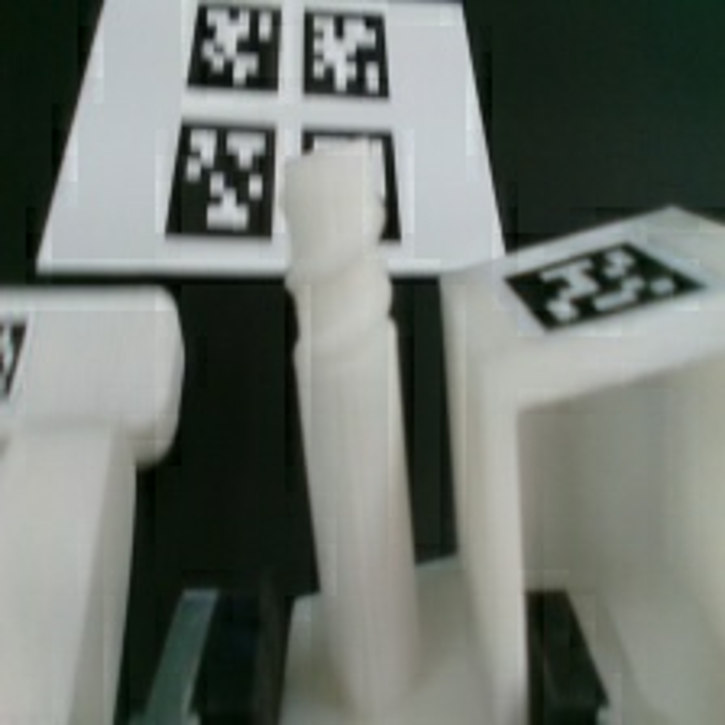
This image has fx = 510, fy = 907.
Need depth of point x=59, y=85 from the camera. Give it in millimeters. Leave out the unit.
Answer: 269
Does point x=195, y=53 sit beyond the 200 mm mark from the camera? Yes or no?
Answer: Yes
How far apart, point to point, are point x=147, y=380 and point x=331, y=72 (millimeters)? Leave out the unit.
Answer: 155
